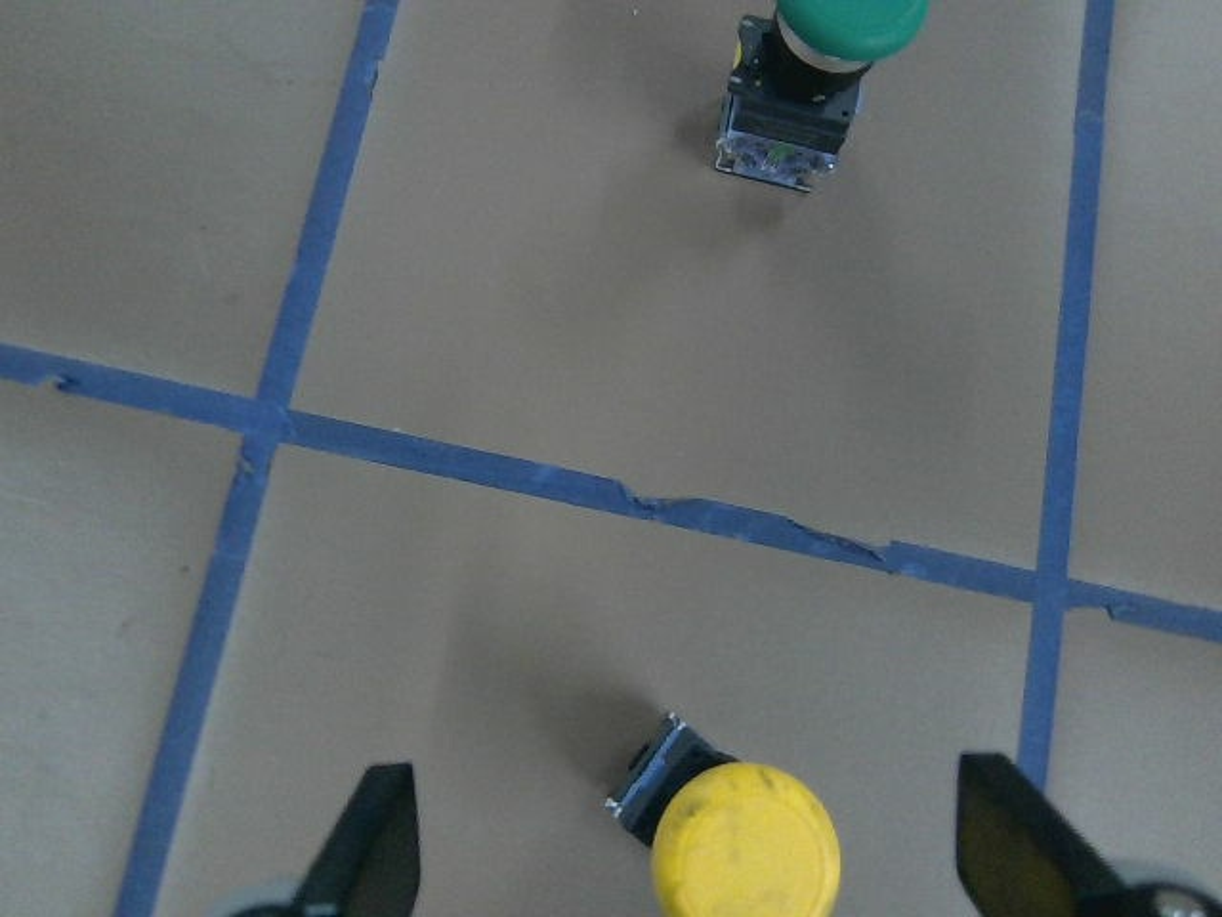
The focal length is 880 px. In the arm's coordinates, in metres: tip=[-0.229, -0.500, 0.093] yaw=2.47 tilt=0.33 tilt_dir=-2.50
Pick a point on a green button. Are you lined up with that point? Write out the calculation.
Green button: at (821, 58)
Going straight down, the gripper lands at: (631, 740)
Error right in the image ≈ 0.043 m
Error up in the image ≈ 0.167 m
Image right, in the arm's axes = (cos(yaw), sin(yaw)) = (cos(2.47), sin(2.47)) = (-0.783, 0.622)
Image up, in the arm's axes = (-sin(yaw), cos(yaw)) = (-0.622, -0.783)
Move = error right × image right + error up × image up = 0.043 × (-0.783, 0.622) + 0.167 × (-0.622, -0.783) = (-0.138, -0.104) m
Goal = tip + move = (-0.229, -0.500) + (-0.138, -0.104) = (-0.367, -0.604) m
Distance to move = √((-0.138)² + (-0.104)²) = 0.173 m
Lined up (within 0.02 m)? 0.173 ≥ 0.02, so no
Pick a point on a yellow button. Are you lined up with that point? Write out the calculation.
Yellow button: at (745, 866)
Going straight down, the gripper lands at: (631, 740)
Error right in the image ≈ 0.018 m
Error up in the image ≈ -0.021 m
Image right, in the arm's axes = (cos(yaw), sin(yaw)) = (cos(2.47), sin(2.47)) = (-0.783, 0.622)
Image up, in the arm's axes = (-sin(yaw), cos(yaw)) = (-0.622, -0.783)
Move = error right × image right + error up × image up = 0.018 × (-0.783, 0.622) + (-0.021) × (-0.622, -0.783) = (-0.001, 0.028) m
Goal = tip + move = (-0.229, -0.500) + (-0.001, 0.028) = (-0.230, -0.472) m
Distance to move = √((-0.001)² + 0.028²) = 0.028 m
Lined up (within 0.02 m)? 0.028 ≥ 0.02, so no
